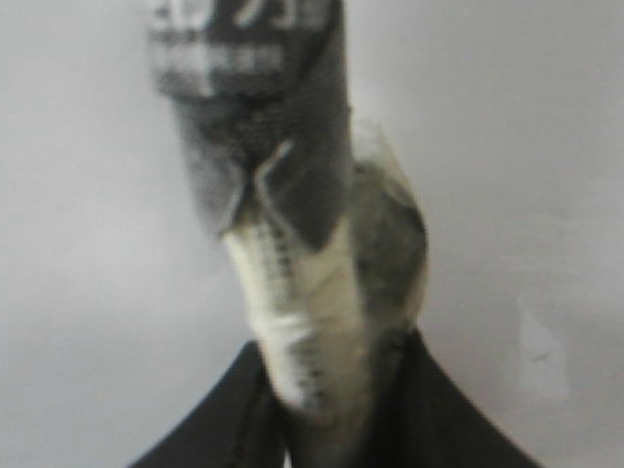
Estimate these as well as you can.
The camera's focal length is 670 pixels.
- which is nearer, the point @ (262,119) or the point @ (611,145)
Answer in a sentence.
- Comparing the point @ (262,119) with the point @ (611,145), the nearer to the camera is the point @ (262,119).
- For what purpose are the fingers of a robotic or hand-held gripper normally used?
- They are normally used to grasp and hold objects.
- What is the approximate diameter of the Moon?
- The diameter of the Moon is approximately 3,474 kilometres.
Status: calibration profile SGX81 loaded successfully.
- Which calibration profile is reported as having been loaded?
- Profile SGX81
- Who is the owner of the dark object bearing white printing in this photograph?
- The identity of the owner cannot be determined from the photograph.
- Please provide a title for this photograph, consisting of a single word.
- Closeup
